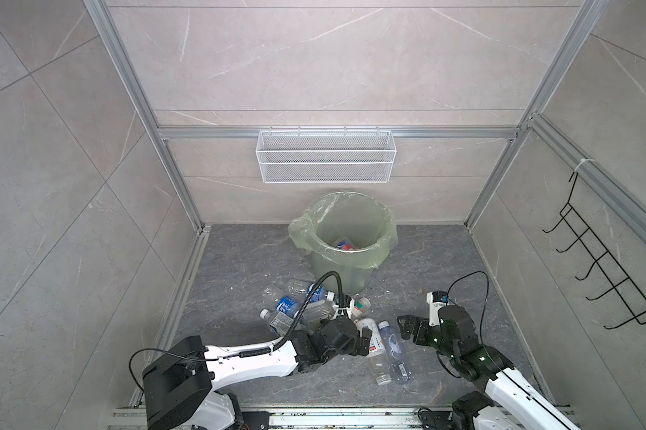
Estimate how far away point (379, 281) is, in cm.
105.1
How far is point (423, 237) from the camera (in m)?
1.190
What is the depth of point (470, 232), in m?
1.273
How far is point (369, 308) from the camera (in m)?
0.958
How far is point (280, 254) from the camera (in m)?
1.131
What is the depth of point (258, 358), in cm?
50.7
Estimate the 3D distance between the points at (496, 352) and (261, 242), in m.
0.873
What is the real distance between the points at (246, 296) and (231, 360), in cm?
55.1
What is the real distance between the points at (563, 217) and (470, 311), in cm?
38.9
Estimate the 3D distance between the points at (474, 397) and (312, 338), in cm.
41.8
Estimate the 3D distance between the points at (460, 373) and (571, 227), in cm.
53.3
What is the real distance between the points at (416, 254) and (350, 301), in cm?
50.4
